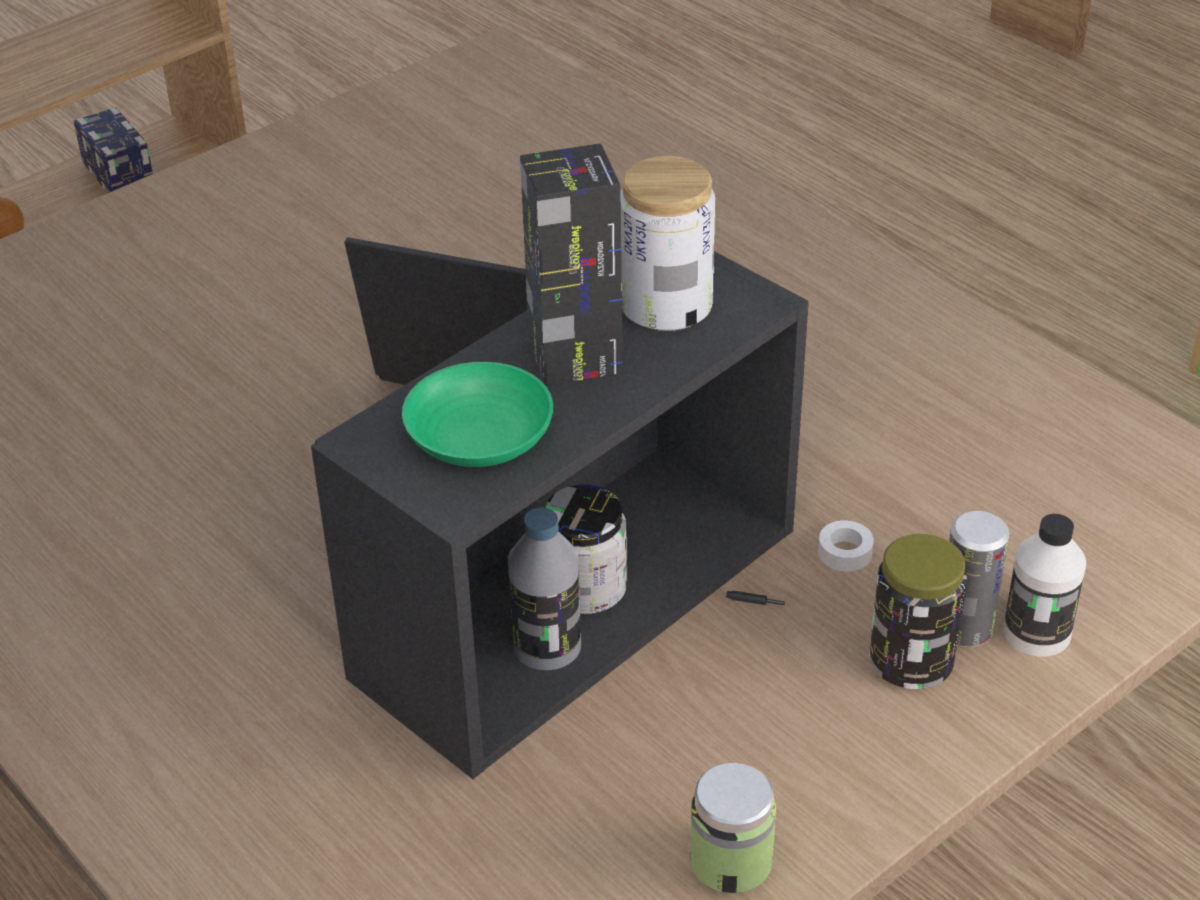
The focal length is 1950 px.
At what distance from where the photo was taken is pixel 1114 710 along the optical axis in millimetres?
2688

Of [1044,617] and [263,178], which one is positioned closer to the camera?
[1044,617]

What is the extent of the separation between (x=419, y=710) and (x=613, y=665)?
19.6 centimetres

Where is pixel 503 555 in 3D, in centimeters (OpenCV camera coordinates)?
(-9.5, 10.4, 192.8)

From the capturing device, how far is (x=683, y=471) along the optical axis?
6.632 ft

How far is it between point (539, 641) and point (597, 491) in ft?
0.51

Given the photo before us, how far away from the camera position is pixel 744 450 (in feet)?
6.36

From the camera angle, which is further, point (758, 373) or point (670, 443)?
point (670, 443)

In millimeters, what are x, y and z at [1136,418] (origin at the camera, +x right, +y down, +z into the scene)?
(577, -34, 2096)

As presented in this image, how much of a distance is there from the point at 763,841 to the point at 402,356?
0.76m

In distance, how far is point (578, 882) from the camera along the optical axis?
5.414ft

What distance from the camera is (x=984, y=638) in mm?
1840

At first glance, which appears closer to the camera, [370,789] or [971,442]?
[370,789]

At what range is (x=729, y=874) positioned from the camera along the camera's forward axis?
161.6cm

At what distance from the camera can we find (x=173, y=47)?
275.4cm

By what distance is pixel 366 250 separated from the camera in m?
2.00

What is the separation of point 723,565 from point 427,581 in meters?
0.41
